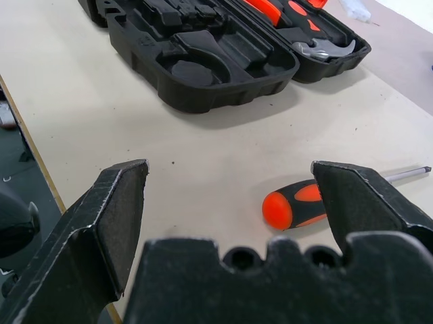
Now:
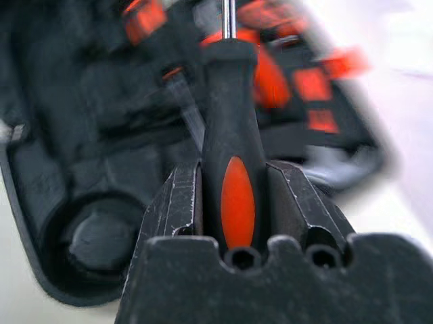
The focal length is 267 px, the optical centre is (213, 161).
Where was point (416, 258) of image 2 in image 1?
on the gripper
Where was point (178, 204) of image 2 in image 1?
on the gripper
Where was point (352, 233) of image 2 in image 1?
on the gripper
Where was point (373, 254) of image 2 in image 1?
on the gripper
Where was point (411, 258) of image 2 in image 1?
on the gripper
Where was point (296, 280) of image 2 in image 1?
on the gripper
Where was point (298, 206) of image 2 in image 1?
on the gripper
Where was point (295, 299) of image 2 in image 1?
on the gripper
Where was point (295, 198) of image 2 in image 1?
on the gripper
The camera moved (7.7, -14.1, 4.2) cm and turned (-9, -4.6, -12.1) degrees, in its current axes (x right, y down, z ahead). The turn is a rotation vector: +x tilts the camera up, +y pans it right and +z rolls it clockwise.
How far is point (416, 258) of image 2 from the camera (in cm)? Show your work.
In image 1: it moves with the camera, so can't triangulate
Depth ≈ 5.7 cm
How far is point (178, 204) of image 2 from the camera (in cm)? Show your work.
In image 1: it moves with the camera, so can't triangulate
Depth ≈ 6.6 cm
